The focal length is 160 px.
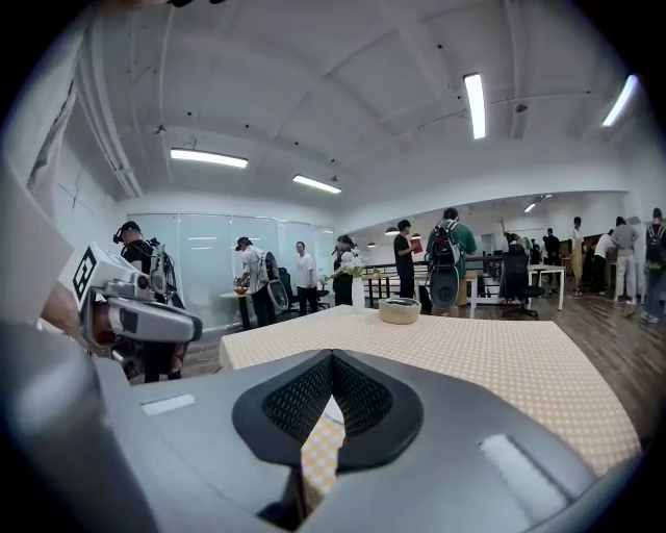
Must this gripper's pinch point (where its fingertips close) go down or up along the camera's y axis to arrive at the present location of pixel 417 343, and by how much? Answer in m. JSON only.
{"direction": "down", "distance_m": 0.202}

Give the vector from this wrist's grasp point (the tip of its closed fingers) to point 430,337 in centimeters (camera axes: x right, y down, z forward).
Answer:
(36.0, 19.7, 38.4)

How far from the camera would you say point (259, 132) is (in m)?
2.211

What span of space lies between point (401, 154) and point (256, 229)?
384.5 centimetres

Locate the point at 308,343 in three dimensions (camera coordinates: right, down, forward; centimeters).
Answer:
(-9.2, 28.1, 55.8)

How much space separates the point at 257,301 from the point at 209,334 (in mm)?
1346

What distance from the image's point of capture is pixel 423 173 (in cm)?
299.5

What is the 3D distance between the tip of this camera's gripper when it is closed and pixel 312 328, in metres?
0.647

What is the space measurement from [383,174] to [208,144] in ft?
13.247

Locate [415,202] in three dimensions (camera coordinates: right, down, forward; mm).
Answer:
(1913, -1534, 3231)

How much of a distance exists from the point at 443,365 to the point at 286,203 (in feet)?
14.326

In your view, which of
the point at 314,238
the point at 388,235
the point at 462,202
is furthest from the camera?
the point at 388,235

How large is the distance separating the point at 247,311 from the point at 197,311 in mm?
1125

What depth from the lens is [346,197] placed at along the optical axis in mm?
4698

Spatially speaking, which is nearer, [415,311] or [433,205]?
[415,311]

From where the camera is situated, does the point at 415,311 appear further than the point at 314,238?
No

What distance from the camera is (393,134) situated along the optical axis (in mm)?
2557

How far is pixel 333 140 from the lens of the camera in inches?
107.89

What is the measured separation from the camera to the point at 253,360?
43.0cm

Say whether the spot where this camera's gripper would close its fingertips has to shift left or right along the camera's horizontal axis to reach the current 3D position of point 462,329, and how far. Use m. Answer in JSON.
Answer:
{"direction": "right", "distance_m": 0.519}

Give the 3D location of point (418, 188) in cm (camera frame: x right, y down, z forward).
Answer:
(198.3, -184.5, 313.7)

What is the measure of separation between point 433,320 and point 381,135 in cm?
363.3

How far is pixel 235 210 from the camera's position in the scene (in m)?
3.036

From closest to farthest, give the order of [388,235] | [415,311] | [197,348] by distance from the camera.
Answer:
[415,311] → [197,348] → [388,235]

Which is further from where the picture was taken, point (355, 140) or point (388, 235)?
point (388, 235)

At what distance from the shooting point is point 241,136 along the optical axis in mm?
2159

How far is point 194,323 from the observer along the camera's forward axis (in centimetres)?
11.6
